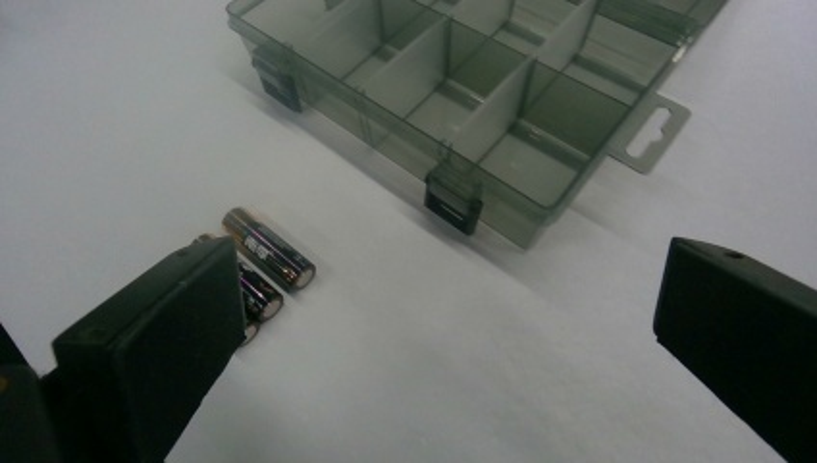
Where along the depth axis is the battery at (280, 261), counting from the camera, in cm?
around 18.2 cm
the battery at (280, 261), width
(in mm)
around 15 mm
